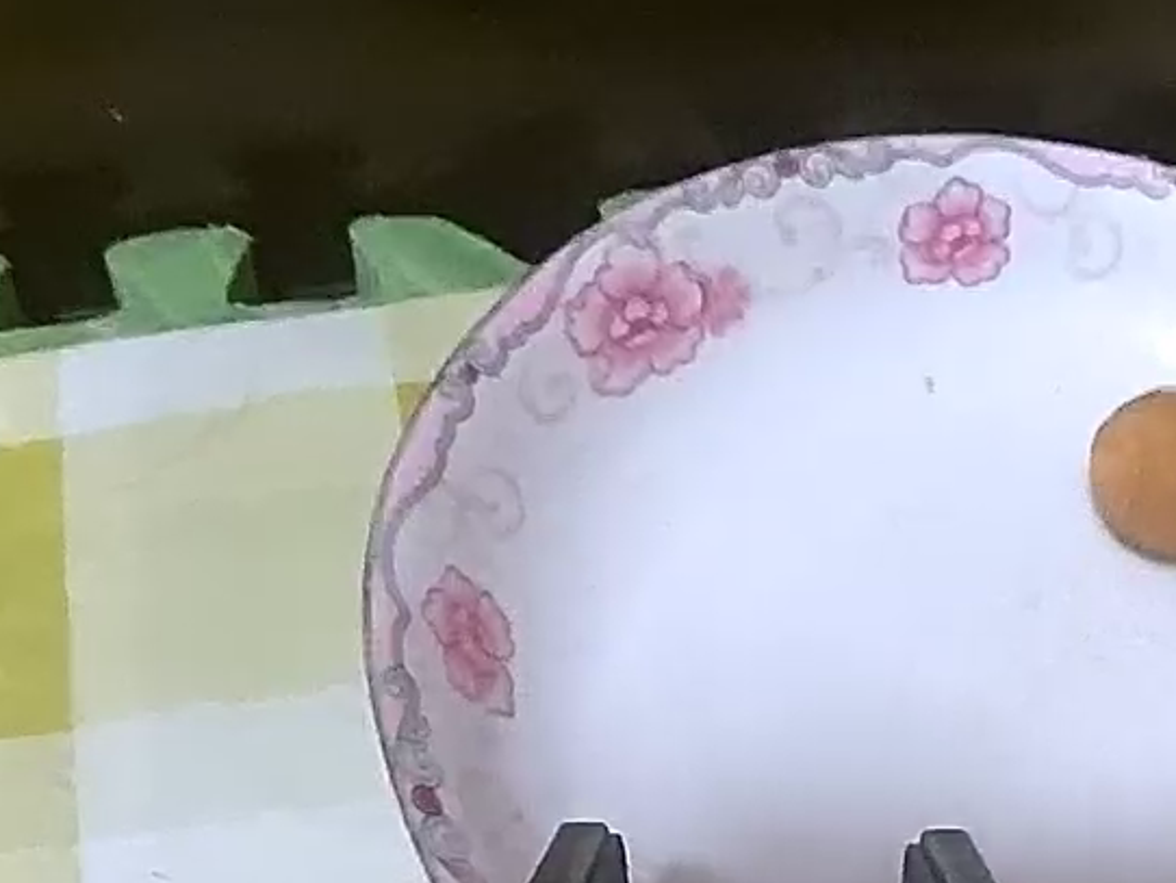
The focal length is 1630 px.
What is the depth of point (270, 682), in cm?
22.5
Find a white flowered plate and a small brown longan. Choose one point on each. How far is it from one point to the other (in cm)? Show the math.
White flowered plate: pixel (749, 569), depth ≈ 23.8 cm
Small brown longan: pixel (1170, 463), depth ≈ 24.0 cm
Difference across the image ≈ 6.5 cm
Depth difference = 24.0 − 23.8 = 0.2 cm
Total distance = √(difference across the image² + depth difference²) = √(6.5² + 0.2²) = 6.5 cm
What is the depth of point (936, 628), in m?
0.24
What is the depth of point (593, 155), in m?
0.29
